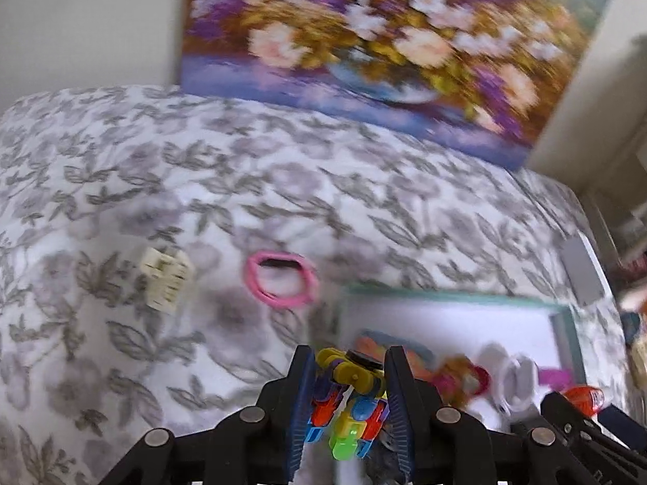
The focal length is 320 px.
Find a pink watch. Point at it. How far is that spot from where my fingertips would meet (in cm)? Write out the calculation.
Where the fingertips would meet: at (345, 352), depth ≈ 13.1 cm
Pink watch: at (263, 259), depth ≈ 28.3 cm
Ahead = object depth - fingertip depth = 28.3 - 13.1 = 15.2 cm
Right of the fingertips ≈ -7.4 cm
Down from the fingertips ≈ -4.4 cm
Straight-line distance = √(ahead² + right² + down²) = √(15.2² + (-7.4)² + (-4.4)²) = 17.5 cm
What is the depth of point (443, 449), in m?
0.067
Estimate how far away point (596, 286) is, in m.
0.349
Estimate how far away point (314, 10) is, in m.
0.318
